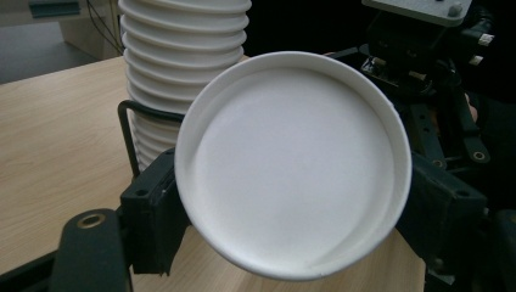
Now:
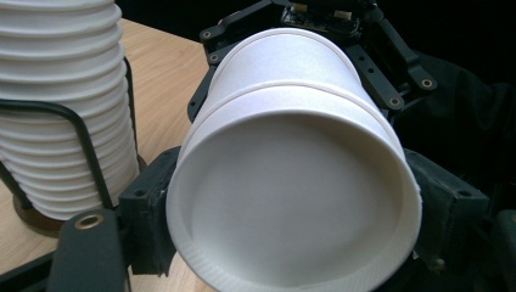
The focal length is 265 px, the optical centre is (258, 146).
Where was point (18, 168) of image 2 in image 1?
[145, 160]
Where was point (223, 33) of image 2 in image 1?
hidden
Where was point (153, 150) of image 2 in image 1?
hidden
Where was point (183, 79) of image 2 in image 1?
hidden
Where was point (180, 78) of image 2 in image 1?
hidden
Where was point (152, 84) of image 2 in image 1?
hidden
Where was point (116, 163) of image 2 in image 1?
hidden
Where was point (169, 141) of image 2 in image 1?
hidden
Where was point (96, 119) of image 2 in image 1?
hidden
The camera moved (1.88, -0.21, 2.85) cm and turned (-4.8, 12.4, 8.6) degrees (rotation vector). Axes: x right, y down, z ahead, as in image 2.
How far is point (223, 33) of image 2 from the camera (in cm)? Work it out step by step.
Same point in image 1: hidden, so can't triangulate
Depth by eye ≈ 16.6 cm
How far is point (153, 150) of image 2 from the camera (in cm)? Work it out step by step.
Same point in image 1: hidden, so can't triangulate
Depth by eye ≈ 30.8 cm
